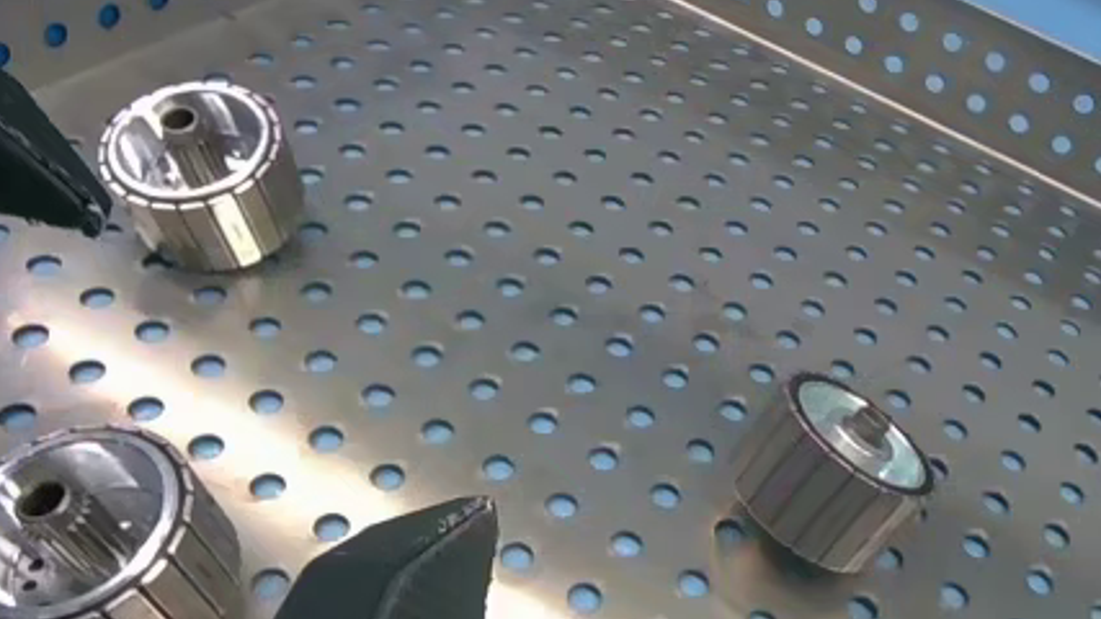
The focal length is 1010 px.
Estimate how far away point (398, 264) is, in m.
0.25
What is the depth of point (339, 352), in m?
0.23
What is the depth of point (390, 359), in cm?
23.3
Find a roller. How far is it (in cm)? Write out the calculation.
Location: (828, 473)
Opposite edges: (761, 413), (888, 534)
Span in pixels = √((888 − 761)² + (534 − 413)²) = 175 px
Real span ≈ 3.7 cm
Distance from the camera = focal length × real span ÷ span in pixels = 1010 × 3.7 ÷ 175 = 21.4 cm
